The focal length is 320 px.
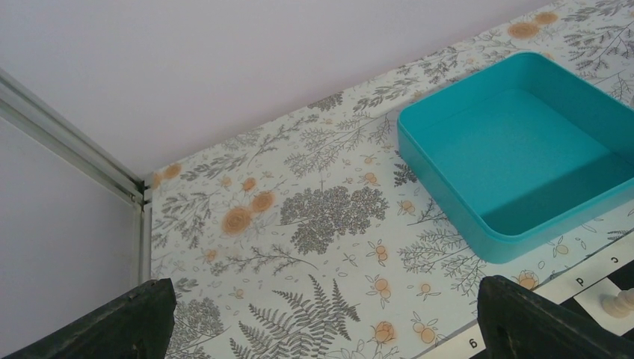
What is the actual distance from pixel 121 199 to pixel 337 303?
0.372m

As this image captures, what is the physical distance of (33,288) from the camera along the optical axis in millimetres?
312

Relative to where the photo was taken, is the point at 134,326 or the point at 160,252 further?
the point at 160,252

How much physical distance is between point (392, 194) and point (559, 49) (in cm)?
31.7

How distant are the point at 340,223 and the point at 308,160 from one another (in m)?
0.108

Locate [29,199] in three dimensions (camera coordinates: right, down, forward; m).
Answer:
(-0.311, 0.022, 0.344)

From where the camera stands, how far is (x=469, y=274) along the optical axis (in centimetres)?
31.0

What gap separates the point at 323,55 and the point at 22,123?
1.244 feet

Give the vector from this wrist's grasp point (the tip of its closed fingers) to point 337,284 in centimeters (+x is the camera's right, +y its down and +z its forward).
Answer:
(1.8, 7.6, 24.1)

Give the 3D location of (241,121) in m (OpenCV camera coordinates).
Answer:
(-0.120, -0.090, 0.509)

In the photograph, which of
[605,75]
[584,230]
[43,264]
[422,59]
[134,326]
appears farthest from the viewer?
[422,59]

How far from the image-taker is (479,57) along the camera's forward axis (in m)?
0.467

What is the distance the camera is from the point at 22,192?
33.8cm

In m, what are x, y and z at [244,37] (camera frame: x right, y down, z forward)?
(-0.095, -0.182, 0.416)

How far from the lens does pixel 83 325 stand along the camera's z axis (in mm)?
65

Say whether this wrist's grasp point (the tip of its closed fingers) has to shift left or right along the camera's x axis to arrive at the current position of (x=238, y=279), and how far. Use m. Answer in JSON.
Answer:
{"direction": "left", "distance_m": 0.093}

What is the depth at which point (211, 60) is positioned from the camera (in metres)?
0.425

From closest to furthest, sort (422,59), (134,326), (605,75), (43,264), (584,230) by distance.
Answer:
(134,326), (584,230), (43,264), (605,75), (422,59)

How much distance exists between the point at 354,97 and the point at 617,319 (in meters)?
0.378

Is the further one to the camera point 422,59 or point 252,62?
point 422,59

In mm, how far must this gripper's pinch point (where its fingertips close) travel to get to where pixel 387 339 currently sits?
239

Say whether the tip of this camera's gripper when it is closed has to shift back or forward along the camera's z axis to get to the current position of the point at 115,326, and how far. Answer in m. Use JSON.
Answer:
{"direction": "back", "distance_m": 0.025}

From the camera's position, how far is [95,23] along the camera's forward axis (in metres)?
0.354

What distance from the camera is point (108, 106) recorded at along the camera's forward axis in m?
0.425

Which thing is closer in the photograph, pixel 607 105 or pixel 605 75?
pixel 607 105

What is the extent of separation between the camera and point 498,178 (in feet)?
1.162

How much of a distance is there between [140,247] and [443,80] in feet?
1.603
